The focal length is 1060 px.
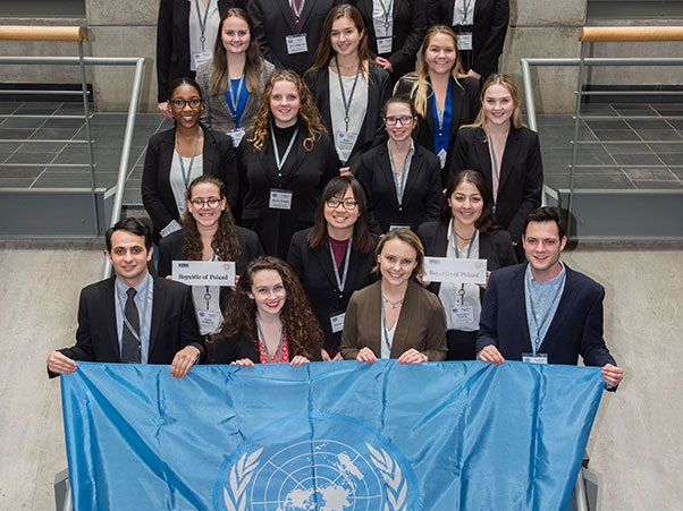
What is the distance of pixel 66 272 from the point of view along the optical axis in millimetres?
7289

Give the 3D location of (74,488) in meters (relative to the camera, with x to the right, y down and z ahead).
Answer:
(-1.19, 1.04, 4.70)

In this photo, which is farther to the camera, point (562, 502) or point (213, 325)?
point (213, 325)

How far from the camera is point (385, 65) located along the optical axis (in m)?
6.77

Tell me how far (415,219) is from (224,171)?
1116mm

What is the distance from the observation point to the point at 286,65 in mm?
6770

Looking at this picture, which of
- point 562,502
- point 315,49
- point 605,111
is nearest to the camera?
point 562,502

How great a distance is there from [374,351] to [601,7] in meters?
5.77

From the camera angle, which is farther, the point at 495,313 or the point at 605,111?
the point at 605,111

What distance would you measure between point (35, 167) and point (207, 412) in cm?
373

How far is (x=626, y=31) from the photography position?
6.96 metres

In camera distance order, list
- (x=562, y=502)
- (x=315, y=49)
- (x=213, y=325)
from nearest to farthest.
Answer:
(x=562, y=502), (x=213, y=325), (x=315, y=49)

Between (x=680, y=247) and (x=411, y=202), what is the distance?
2.49 m

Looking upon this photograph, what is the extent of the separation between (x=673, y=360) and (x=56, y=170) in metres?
4.52

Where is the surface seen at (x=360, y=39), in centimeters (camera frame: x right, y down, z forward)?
(11, -129, 629)

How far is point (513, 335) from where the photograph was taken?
16.6 ft

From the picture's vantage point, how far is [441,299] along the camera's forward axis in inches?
215

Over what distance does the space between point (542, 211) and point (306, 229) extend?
1313mm

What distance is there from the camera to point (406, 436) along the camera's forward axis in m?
4.79

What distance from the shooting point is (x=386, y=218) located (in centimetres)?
598

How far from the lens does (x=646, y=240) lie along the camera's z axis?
7.38 meters

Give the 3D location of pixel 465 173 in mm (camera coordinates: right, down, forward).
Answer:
(637, -419, 5434)

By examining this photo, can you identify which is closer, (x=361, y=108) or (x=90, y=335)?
(x=90, y=335)
